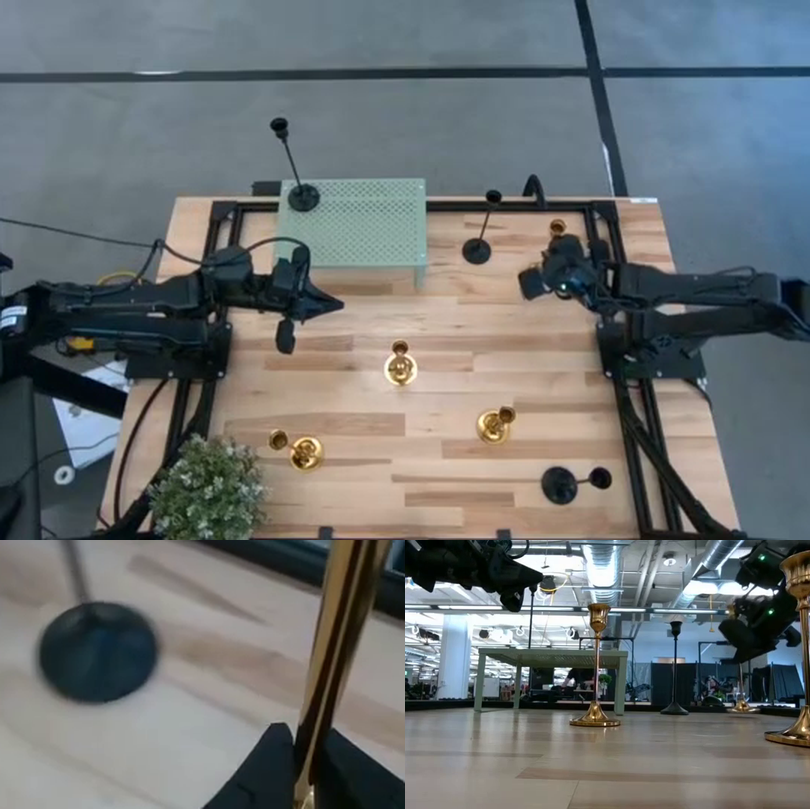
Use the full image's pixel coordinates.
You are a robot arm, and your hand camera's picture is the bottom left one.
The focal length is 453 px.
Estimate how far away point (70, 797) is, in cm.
21.6
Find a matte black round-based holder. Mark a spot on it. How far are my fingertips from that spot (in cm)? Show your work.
Where the fingertips would meet: pixel (303, 744), depth ≈ 10.9 cm
Matte black round-based holder: pixel (97, 653), depth ≈ 24.9 cm
Ahead = object depth - fingertip depth = 24.9 - 10.9 = 14.0 cm
Right of the fingertips ≈ -10.0 cm
Down from the fingertips ≈ -2.6 cm
Distance = sqrt(ahead^2 + right^2 + down^2) = sqrt(14.0^2 + (-10.0)^2 + (-2.6)^2) = 17.4 cm
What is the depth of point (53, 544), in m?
0.31
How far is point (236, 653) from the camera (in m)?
0.28
